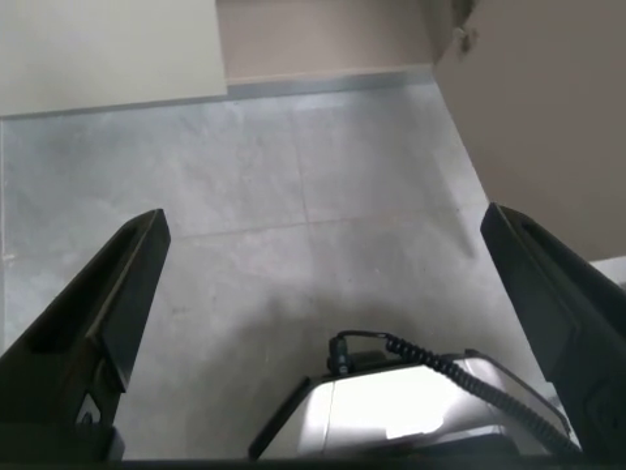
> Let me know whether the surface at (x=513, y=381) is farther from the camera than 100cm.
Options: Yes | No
No
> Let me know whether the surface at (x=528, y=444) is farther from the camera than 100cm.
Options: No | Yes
No
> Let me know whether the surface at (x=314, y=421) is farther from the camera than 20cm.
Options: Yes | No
Yes
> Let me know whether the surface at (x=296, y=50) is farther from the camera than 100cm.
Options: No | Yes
No
